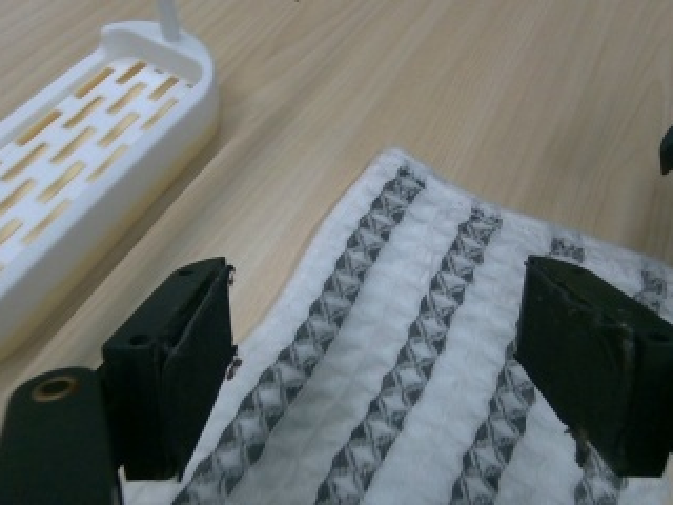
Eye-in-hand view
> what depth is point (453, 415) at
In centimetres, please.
Looks like 15.4 centimetres.
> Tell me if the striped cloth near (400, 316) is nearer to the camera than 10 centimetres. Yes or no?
no
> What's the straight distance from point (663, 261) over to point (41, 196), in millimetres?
~252 millimetres
